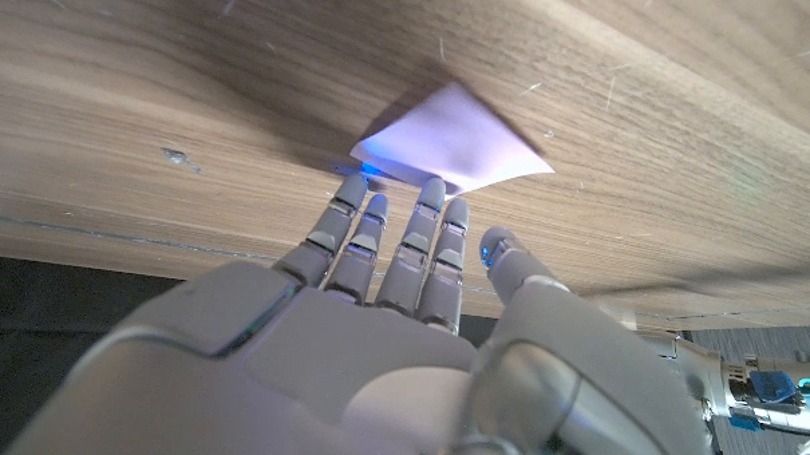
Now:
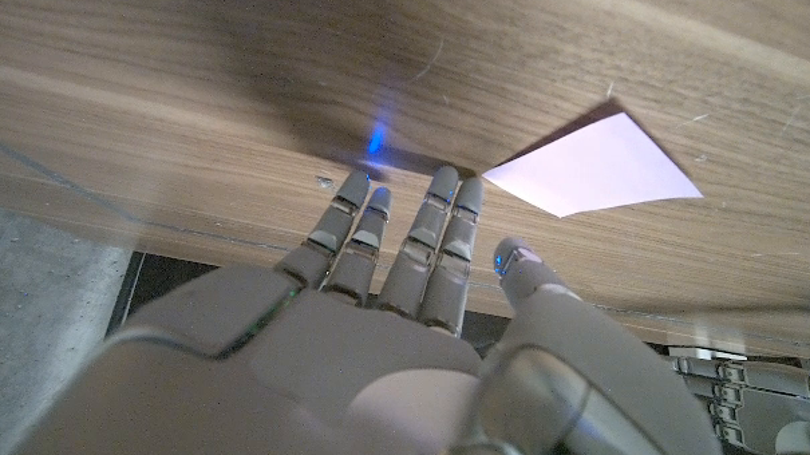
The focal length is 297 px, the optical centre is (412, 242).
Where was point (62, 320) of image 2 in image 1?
out of view
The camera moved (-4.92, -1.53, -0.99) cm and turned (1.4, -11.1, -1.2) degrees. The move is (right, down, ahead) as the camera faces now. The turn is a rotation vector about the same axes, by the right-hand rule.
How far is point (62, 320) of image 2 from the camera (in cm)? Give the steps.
Match in image 1: out of view, so can't triangulate
Depth by eye ≈ 83.5 cm
